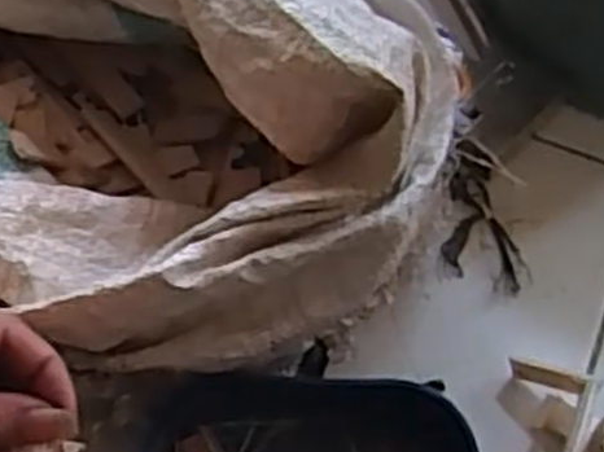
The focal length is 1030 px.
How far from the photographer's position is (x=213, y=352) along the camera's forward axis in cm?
48.8

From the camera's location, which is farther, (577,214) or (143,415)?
(577,214)

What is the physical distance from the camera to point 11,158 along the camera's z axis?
529 millimetres

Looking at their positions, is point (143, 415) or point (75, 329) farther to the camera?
point (143, 415)

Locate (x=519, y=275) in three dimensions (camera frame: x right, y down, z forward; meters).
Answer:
(0.123, 0.028, 0.588)

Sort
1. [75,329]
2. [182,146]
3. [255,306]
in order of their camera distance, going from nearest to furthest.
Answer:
[75,329] < [255,306] < [182,146]

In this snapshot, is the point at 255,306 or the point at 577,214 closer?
the point at 255,306

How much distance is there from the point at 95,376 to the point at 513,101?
0.30 m

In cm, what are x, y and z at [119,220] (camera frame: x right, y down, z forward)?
(-8.8, -0.3, 49.7)

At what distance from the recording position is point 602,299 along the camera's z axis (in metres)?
0.59

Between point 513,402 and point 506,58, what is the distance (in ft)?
0.73

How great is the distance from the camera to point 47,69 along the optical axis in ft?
2.11

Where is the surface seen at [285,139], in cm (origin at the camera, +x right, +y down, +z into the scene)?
(-0.7, -4.0, 47.4)

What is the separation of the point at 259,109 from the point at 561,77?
0.815ft

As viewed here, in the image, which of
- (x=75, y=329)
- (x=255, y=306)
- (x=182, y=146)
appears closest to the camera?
(x=75, y=329)

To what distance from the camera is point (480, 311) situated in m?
0.58

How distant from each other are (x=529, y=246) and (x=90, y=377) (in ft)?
0.87

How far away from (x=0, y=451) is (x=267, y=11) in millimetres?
221

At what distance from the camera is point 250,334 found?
1.613 feet

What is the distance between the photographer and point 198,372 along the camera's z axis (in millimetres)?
511

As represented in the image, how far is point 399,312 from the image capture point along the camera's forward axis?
0.58 metres

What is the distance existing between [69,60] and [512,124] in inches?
11.01

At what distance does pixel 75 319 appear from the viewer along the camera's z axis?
1.441ft
